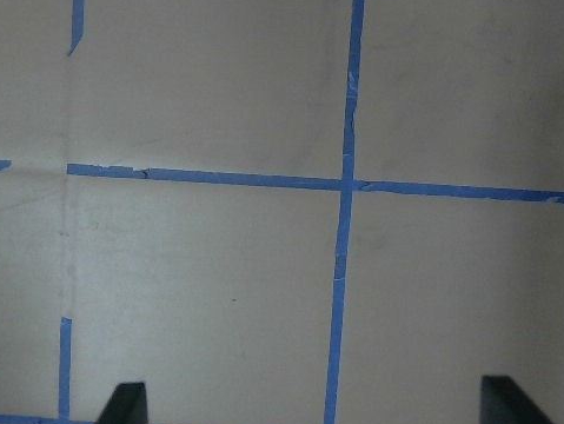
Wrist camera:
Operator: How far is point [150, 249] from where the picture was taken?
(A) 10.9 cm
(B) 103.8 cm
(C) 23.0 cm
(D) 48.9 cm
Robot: (D) 48.9 cm
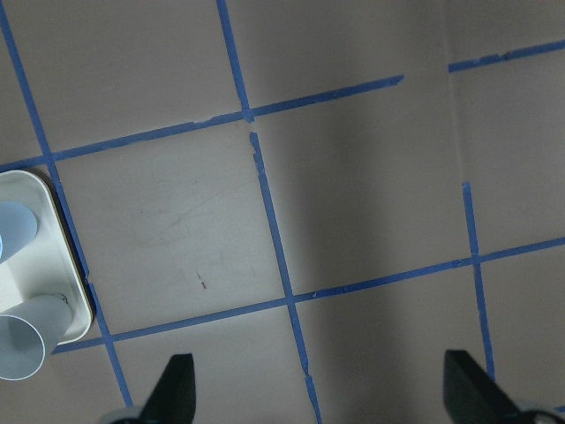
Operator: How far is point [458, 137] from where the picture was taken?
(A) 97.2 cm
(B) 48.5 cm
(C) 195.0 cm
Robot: (B) 48.5 cm
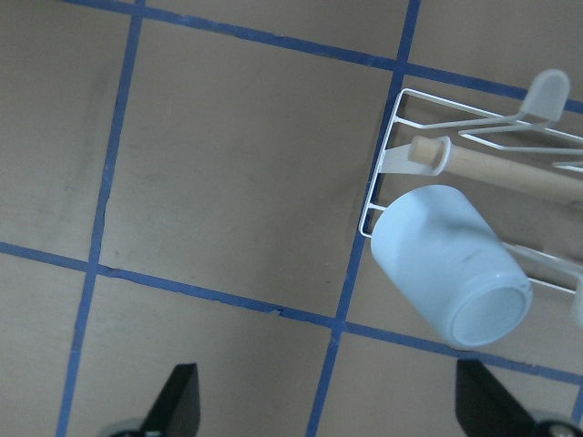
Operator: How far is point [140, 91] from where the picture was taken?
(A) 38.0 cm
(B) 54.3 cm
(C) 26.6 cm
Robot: (A) 38.0 cm
